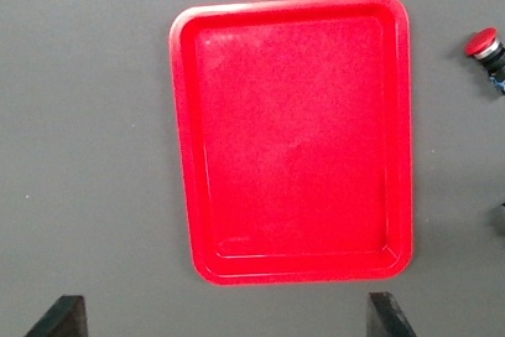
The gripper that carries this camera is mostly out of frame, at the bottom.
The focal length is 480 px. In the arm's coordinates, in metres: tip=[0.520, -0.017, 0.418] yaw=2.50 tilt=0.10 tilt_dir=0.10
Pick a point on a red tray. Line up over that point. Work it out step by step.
Red tray: pixel (291, 139)
Where the gripper would land: (275, 142)
Offset right in the picture ≈ 0.020 m
Offset up in the picture ≈ 0.004 m
Picture right, in the arm's axes = (cos(yaw), sin(yaw)) = (cos(2.50), sin(2.50)) = (-0.801, 0.598)
Picture up, in the arm's axes = (-sin(yaw), cos(yaw)) = (-0.598, -0.801)
Move = offset right × picture right + offset up × picture up = 0.020 × (-0.801, 0.598) + 0.004 × (-0.598, -0.801) = (-0.018, 0.009) m
Target = tip + move = (0.520, -0.017) + (-0.018, 0.009) = (0.502, -0.008) m
Length of the move = √((-0.018)² + 0.009²) = 0.02012 m
Lined up before the move (within 0.02 m)? 0.02012 ≥ 0.02, so no
